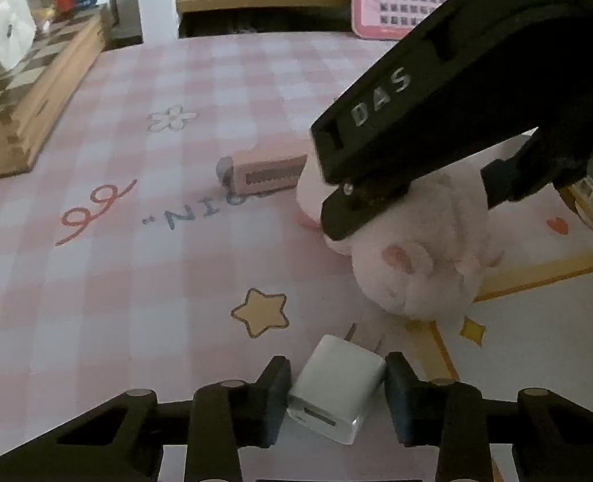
<question>Where in the image can you see the plush?</question>
<answer>(426, 260)</answer>
<question>Camera distance of the small white plug charger, in centimeters? Round it.</question>
<answer>Around 13 centimetres</answer>
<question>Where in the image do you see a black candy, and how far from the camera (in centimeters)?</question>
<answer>No black candy in this image</answer>
